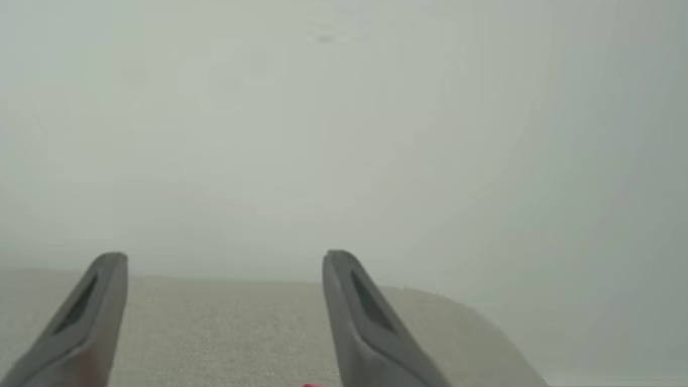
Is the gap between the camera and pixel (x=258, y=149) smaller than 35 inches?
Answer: yes
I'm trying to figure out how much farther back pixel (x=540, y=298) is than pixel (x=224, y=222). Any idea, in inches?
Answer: 6.7
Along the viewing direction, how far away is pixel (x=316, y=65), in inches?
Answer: 20.3
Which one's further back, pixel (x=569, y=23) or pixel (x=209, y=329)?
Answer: pixel (x=569, y=23)
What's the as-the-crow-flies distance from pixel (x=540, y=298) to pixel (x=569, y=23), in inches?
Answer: 14.1
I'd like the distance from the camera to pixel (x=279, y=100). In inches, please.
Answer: 20.4
